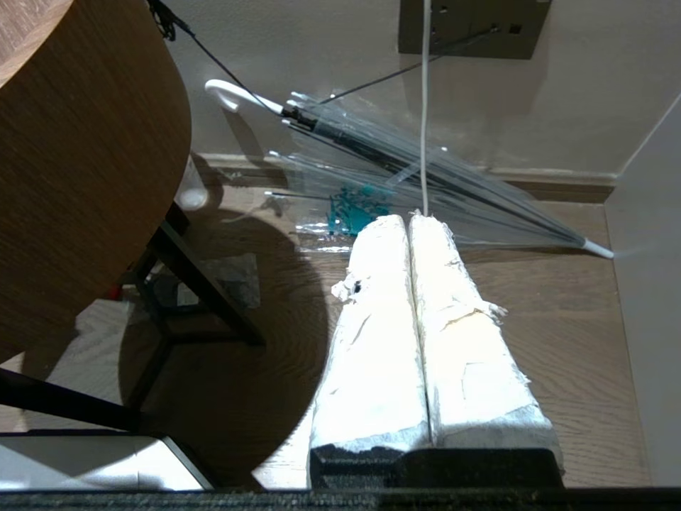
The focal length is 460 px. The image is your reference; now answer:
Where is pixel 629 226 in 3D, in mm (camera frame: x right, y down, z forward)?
(487, -49, 738)

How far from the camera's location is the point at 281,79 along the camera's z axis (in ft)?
2.20

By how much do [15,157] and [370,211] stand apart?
0.55 m

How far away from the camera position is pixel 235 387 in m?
0.73

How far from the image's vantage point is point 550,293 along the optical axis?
2.532 ft

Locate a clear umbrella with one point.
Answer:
[408,170]

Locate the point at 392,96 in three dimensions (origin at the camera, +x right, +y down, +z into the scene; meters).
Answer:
(0.077, -0.237, 0.673)

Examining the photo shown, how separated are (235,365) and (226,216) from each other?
0.920ft

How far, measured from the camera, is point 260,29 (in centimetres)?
59.8

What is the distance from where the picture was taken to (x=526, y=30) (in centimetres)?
55.0

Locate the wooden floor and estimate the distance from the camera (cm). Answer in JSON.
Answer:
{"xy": [571, 340], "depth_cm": 73.5}

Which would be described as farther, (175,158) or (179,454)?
(179,454)

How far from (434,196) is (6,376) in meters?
0.58

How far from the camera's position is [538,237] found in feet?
2.54

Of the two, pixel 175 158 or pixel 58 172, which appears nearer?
pixel 58 172

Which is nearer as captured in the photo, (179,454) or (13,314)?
(13,314)

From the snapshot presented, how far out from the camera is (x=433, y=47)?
58.8 centimetres

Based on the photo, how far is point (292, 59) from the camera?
636 millimetres

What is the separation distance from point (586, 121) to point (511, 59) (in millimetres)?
184
